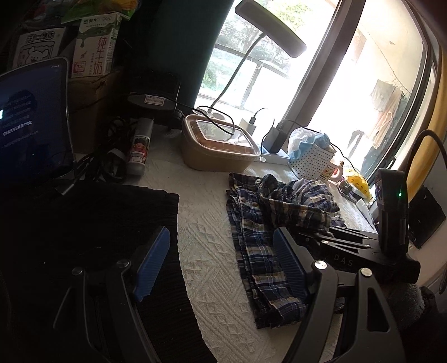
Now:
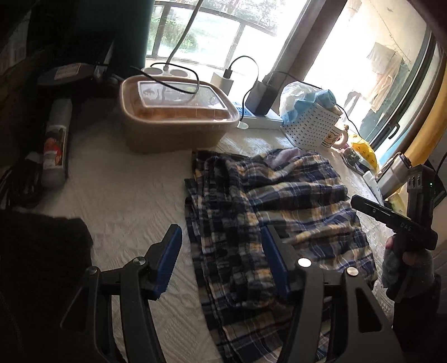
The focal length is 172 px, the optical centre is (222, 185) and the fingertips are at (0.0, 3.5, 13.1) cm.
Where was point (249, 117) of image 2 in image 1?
[265, 154]
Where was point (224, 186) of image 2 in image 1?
[252, 195]
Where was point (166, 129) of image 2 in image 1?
[216, 154]
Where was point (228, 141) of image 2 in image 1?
[250, 170]
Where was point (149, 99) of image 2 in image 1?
[205, 133]
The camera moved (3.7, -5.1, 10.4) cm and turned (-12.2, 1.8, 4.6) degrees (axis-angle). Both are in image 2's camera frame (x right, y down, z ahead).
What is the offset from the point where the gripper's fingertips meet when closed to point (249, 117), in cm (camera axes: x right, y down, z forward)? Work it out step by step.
Match in image 1: (265, 154)
Lens distortion: small
With the camera's turn undone = (265, 154) rotated by (12.2, -1.8, -4.6) degrees = (258, 111)
Disparity in x = 258 - 249 = 9 px, too small to triangulate
Estimated depth ≈ 31.9 cm
Right of the camera ≈ 5.3 cm
Down from the camera ≈ -13.4 cm
Offset = (right, down, depth) - fingertips = (5.3, -13.4, 31.9) - (0.0, 3.5, 13.1) = (5.3, -16.9, 18.8) cm
Is that point where the fingertips would close? no
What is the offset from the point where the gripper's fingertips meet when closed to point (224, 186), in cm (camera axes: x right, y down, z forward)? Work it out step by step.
Match in image 1: (252, 195)
Lens distortion: small
With the camera's turn undone = (252, 195) rotated by (12.2, -1.8, -4.6) degrees = (246, 156)
Disparity in y = 156 - 186 = -30 px
Pixels from centre = 156 - 185 = -29 px
Depth = (focal length · move down - pixels from centre · move ahead) / disparity = (172 · (-5.1) - (-29) · 10.4) / (-30) = (-877.2 - (-301.6)) / (-30) = -575.6 / (-30) = 19.2 cm
Right of the camera = (x - centre x) · depth / focal length = (224 - 222) · 19.2 / 172 = 0.2 cm
Down from the camera = (y - centre y) · depth / focal length = (186 - 185) · 19.2 / 172 = 0.1 cm
Offset = (right, down, depth) - fingertips = (0.2, 0.1, 19.2) - (0.0, 3.5, 13.1) = (0.2, -3.4, 6.1) cm
Is that point where the fingertips would close? no
